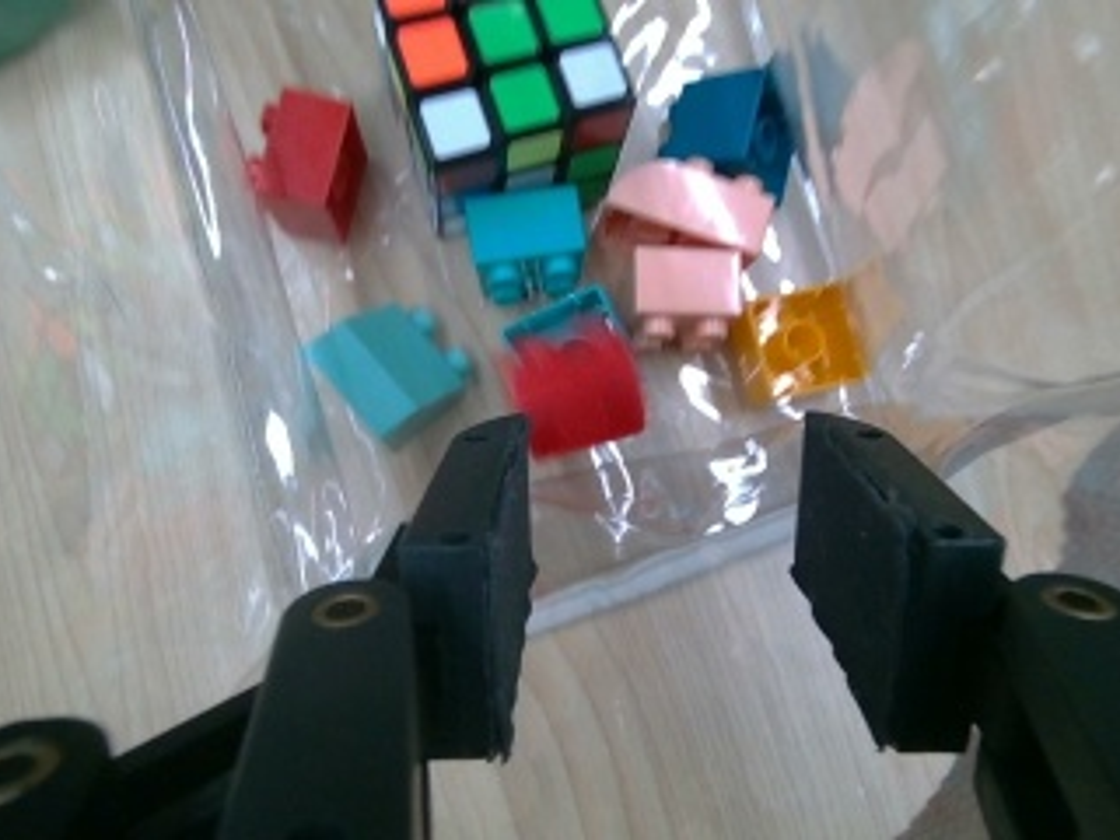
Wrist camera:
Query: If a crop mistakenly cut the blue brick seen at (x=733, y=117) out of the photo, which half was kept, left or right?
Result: left
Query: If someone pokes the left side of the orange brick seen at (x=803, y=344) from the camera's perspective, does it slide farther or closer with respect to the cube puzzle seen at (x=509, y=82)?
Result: farther
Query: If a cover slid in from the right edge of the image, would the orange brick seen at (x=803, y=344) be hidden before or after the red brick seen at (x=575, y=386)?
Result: before
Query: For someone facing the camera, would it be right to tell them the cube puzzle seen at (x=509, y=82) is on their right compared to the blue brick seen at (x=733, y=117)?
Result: yes
